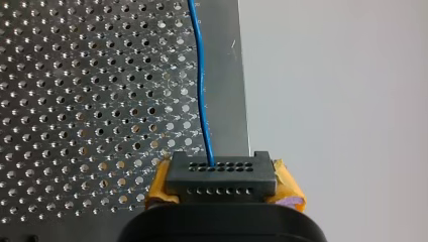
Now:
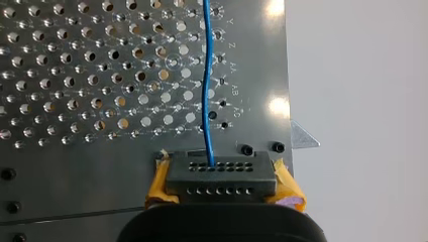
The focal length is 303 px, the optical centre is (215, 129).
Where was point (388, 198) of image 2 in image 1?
out of view
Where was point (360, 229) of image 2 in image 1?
out of view
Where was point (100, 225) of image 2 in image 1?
out of view
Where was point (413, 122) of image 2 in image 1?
[355, 194]
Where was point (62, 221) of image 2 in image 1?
out of view
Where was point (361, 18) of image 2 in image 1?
[307, 116]
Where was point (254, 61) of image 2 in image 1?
[225, 150]
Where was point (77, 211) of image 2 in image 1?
out of view
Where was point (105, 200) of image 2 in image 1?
out of view
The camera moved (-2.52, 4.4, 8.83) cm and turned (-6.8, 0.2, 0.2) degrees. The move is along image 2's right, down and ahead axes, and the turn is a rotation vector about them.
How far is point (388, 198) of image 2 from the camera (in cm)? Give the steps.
In image 1: out of view, so can't triangulate
Estimated depth ≈ 33.5 cm
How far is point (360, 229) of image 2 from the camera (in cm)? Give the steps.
In image 1: out of view, so can't triangulate
Estimated depth ≈ 34.0 cm
